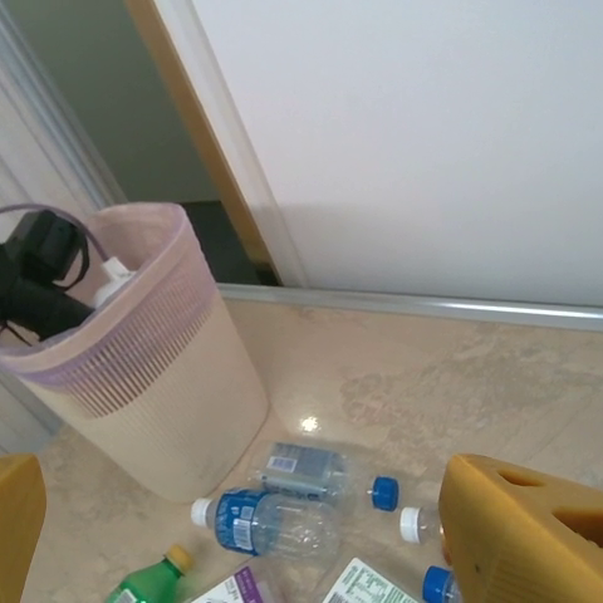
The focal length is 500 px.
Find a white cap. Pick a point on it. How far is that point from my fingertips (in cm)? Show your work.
Where the fingertips would meet: at (241, 476), depth ≈ 9.4 cm
White cap: at (410, 515), depth ≈ 45.9 cm
Ahead = object depth − fingertip depth = 45.9 − 9.4 = 36.5 cm
Right of the fingertips ≈ 16.0 cm
Down from the fingertips ≈ 16.9 cm
Straight-line distance = √(ahead² + right² + down²) = √(36.5² + 16.0² + 16.9²) = 43.3 cm
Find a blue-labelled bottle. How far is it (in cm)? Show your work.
Location: (254, 521)
Opposite edges: (191, 509), (339, 539)
Size in pixels = √((339 − 191)² + (539 − 509)²) = 151 px
Physical size ≈ 16.4 cm
Distance = focal length × physical size / size in pixels = 500 × 16.4 / 151 = 54.3 cm
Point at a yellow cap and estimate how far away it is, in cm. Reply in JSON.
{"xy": [179, 555], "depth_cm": 52.3}
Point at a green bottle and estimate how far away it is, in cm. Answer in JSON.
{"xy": [150, 584], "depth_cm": 50.2}
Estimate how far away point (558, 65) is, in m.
0.495
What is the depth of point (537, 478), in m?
0.080
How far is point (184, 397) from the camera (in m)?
0.538
